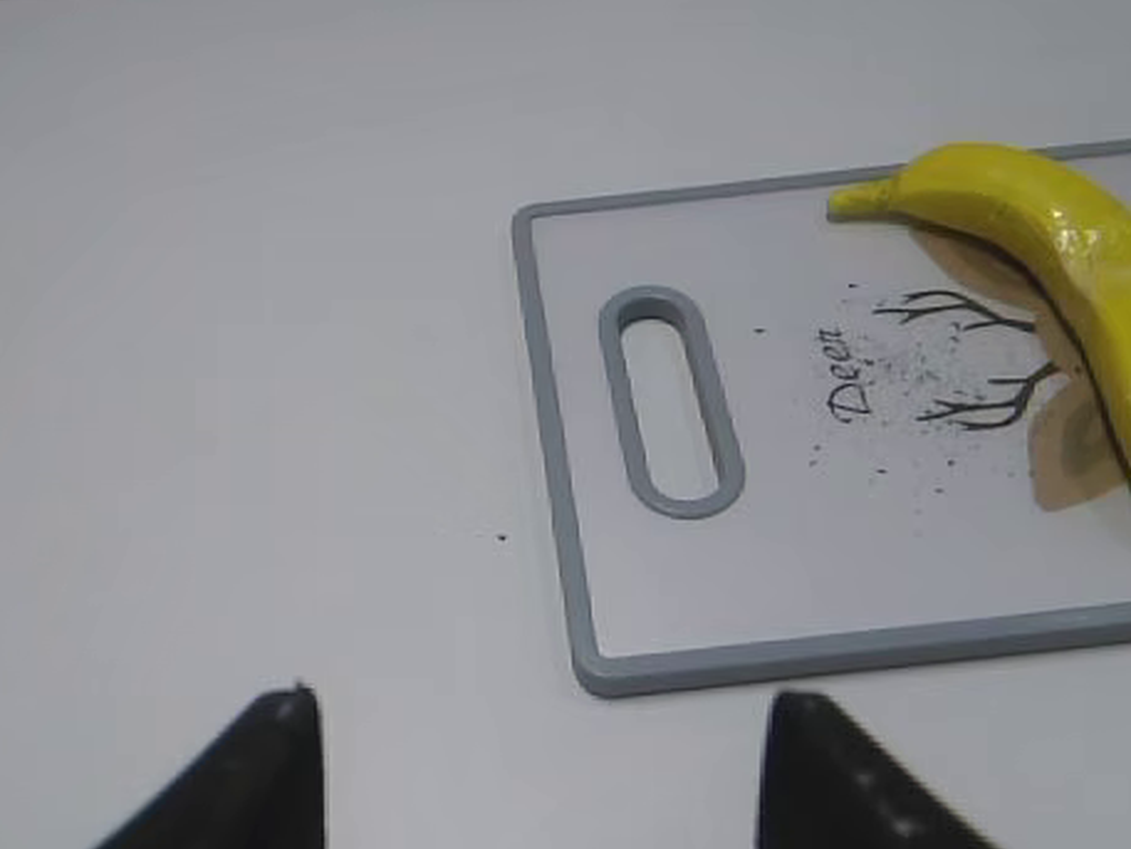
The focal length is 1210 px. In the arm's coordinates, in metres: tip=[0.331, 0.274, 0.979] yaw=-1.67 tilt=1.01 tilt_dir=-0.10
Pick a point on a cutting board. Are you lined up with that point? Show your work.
Cutting board: at (575, 501)
Spot straight below the gripper: below the image
Offset right in the image: about 0.016 m
Offset up in the image: about 0.198 m
Image right, in the arm's axes = (cos(yaw), sin(yaw)) = (cos(-1.67), sin(-1.67)) = (-0.099, -0.995)
Image up, in the arm's axes = (-sin(yaw), cos(yaw)) = (0.995, -0.099)
Move = offset right * image right + offset up * image up = 0.016 * (-0.099, -0.995) + 0.198 * (0.995, -0.099) = (0.195, -0.036) m
Target = tip + move = (0.331, 0.274) + (0.195, -0.036) = (0.526, 0.238) m
Length of the move = sqrt(0.195^2 + (-0.036)^2) = 0.198 m
Lined up (within 0.02 m)? 0.198 >= 0.02, so no
